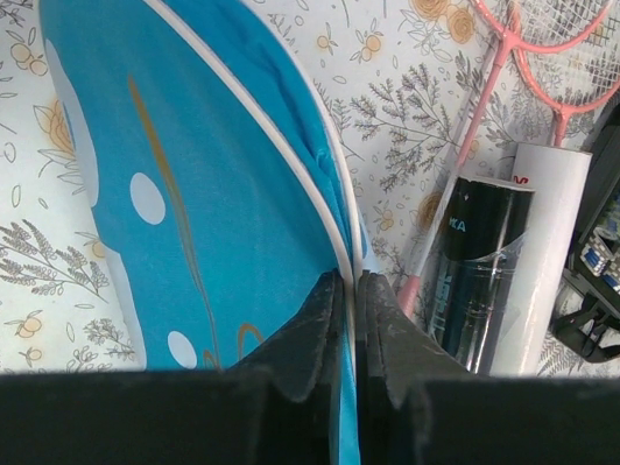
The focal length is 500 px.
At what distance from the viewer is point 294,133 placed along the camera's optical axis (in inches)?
5.32

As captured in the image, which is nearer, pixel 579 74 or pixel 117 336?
pixel 117 336

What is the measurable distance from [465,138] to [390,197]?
0.296 feet

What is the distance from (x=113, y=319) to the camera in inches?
13.60

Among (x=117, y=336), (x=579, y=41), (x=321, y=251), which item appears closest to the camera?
(x=321, y=251)

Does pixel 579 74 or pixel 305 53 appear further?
pixel 579 74

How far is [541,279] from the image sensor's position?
438mm

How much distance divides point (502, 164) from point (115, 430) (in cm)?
47.8

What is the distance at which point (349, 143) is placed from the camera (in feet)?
1.263

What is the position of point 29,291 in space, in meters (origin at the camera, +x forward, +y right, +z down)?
(0.319, -0.167, 0.035)

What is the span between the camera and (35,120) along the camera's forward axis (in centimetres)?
29.5

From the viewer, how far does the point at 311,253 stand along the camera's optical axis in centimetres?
14.2

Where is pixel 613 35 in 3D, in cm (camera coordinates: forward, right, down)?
(47.9, 31.3, -20.4)

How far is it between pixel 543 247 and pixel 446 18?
0.215 meters

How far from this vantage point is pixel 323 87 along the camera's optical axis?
14.32 inches

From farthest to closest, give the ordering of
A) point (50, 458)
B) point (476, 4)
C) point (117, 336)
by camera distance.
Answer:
point (476, 4)
point (117, 336)
point (50, 458)

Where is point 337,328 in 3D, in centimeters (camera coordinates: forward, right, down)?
(9.7, 0.5, 1.8)

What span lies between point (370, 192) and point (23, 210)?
0.775ft

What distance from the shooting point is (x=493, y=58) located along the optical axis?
16.66 inches

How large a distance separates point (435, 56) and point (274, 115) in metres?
0.307

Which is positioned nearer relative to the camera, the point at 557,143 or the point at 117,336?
the point at 117,336

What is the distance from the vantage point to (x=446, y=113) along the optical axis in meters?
0.418
